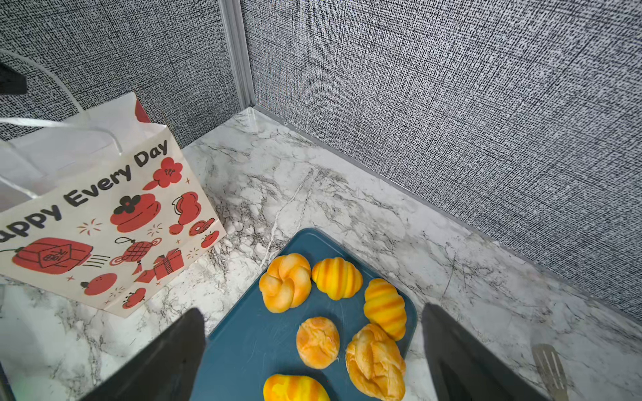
### What are the components, in cm, of the vector that starts at the fingertips and ends at the bread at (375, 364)? Use camera axes x right, y down, z forward.
(9.2, 18.1, 23.3)

